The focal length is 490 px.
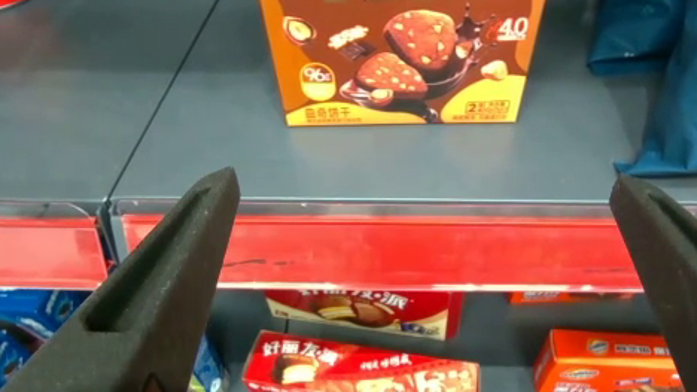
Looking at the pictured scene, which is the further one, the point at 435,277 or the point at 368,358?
the point at 368,358

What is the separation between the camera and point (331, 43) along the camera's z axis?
0.237 meters

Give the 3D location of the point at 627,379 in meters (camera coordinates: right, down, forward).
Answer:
(0.306, 0.201, 0.503)

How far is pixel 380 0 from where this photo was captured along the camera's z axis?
21.8 centimetres

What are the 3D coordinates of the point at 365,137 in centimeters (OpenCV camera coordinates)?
(1.0, -3.2, 27.0)

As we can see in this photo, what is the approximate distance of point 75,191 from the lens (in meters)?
0.268

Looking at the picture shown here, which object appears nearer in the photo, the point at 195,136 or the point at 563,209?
the point at 563,209

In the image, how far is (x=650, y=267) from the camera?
9.5 cm

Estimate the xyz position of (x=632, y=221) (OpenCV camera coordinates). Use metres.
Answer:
(0.064, 0.006, 0.103)

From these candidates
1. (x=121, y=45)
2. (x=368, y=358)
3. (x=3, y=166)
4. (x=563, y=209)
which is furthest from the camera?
(x=368, y=358)

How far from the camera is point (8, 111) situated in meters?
0.325

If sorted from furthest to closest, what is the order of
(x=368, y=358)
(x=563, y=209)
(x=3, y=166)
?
(x=368, y=358) > (x=3, y=166) > (x=563, y=209)

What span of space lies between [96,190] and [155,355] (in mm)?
215

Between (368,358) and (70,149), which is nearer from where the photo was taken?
(70,149)

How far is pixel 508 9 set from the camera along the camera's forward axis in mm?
216

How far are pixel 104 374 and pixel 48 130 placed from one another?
0.935ft

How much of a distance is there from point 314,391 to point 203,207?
0.427 meters

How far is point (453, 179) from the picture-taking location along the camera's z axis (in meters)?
0.243

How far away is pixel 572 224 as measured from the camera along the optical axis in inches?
8.88

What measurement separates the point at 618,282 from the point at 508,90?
0.114 metres

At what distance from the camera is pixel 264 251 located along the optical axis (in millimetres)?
252

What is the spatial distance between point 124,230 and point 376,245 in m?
0.130

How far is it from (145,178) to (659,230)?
24.6 cm
